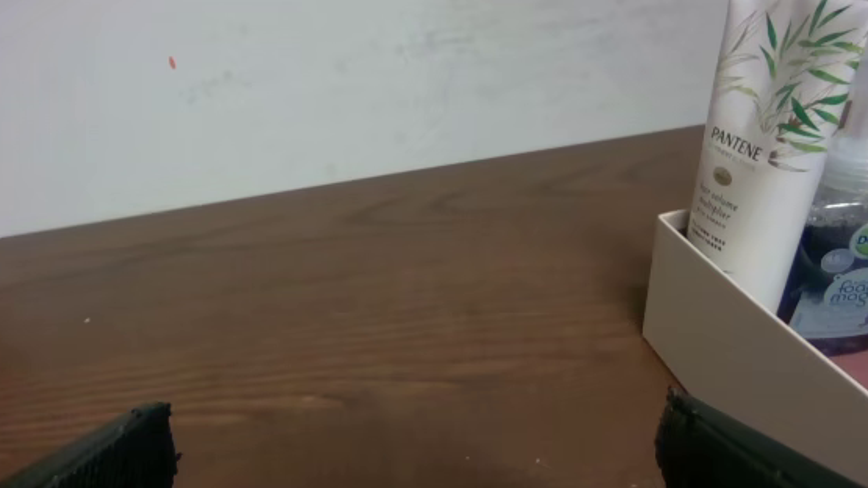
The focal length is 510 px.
To grab the soap box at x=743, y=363, do I steer left or right? -> Right
Are the gripper fingertips closer than 10 centimeters to the bottle at x=842, y=297? (yes/no) -> No
Give the along-axis distance from the fingertip plane to the soap box. A rough figure will do. -> Roughly 11 centimeters
Lateral shift needed to align the end effector with the tube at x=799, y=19? A rough figure will do. -> Right: 16 centimeters
